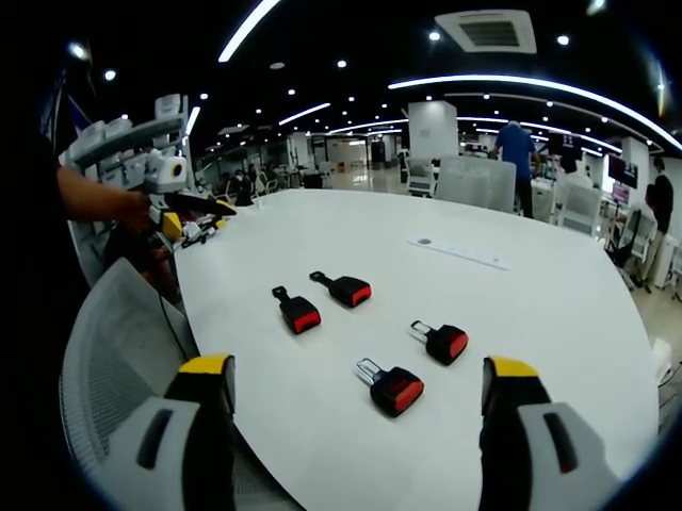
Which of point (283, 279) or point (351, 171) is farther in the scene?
point (351, 171)

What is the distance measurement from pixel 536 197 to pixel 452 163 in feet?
7.212

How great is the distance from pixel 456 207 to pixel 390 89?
5.153 m

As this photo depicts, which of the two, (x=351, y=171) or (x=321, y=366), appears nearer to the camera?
(x=321, y=366)

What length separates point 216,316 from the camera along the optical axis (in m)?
0.382

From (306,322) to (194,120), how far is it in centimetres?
546.2

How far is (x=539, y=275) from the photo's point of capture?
405mm

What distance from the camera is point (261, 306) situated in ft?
1.348

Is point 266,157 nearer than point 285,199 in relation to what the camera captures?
No

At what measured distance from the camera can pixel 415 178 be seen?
2969 mm

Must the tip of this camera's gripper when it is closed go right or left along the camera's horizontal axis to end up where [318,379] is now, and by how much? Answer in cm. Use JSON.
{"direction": "left", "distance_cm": 4.4}

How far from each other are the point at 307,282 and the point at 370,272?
0.140 metres

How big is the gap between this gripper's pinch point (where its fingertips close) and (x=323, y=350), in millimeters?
198

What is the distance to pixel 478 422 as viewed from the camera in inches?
6.76

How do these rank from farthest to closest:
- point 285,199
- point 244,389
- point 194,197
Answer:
point 285,199
point 194,197
point 244,389

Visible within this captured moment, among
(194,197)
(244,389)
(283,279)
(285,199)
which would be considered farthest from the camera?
(285,199)

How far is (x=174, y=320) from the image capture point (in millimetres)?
361

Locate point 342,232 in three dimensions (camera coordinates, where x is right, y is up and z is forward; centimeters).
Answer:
(-2.2, 9.3, 75.1)

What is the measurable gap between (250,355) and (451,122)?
6206 millimetres

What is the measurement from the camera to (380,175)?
579.5 centimetres

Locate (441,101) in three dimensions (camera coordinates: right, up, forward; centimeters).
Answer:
(233.6, 400.8, 426.6)

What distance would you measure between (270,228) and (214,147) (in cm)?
668.4

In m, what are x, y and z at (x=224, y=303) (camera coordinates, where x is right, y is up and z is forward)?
(-0.266, -0.093, 0.420)

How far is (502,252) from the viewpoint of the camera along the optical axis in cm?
52.6

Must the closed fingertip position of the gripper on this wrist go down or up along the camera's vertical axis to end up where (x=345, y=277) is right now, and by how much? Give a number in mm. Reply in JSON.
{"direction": "up", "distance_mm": 29}

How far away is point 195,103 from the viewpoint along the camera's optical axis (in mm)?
2828

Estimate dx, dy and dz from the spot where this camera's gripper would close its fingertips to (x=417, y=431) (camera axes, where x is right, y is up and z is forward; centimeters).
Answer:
(6.9, -12.3, 5.6)
